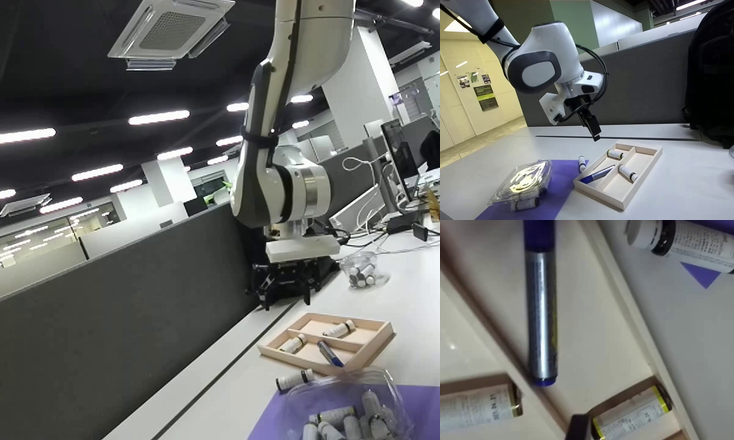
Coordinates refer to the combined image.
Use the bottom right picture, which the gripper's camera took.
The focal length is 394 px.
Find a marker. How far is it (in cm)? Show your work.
Position in the image: (540, 310)
Opposite edges: (526, 289), (556, 289)
Span in pixels = 556 − 526 = 30 px
Actual span ≈ 1.8 cm
Distance from the camera = focal length × actual span ÷ span in pixels = 394 × 1.8 ÷ 30 = 23.6 cm
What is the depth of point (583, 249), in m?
0.246
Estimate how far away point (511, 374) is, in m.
0.251
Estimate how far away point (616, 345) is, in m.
0.287
